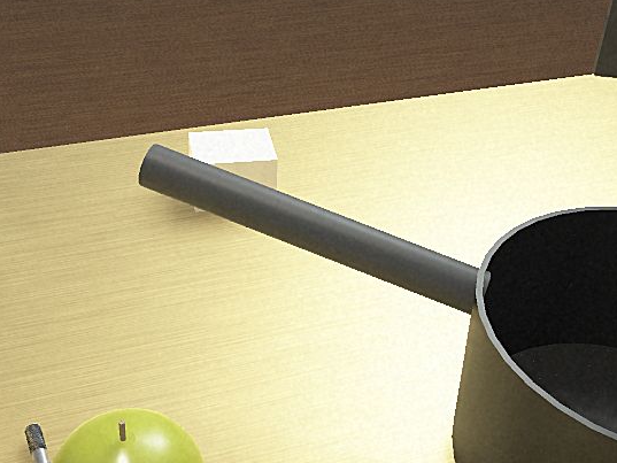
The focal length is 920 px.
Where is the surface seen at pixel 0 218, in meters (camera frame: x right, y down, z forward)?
(-0.201, -0.008, 0.600)

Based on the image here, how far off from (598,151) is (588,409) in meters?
0.285

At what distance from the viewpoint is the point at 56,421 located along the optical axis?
18.29 inches

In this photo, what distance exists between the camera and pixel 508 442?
1.290 ft

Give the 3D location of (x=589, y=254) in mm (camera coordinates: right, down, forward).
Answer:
(149, 12, 489)

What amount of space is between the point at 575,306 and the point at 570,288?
0.013 metres

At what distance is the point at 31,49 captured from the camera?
8.960ft

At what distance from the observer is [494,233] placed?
0.614m

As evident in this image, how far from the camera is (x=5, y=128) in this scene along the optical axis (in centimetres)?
235.9

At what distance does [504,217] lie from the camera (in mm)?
630

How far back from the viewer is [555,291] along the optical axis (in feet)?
1.637

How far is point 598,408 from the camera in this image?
0.485 meters
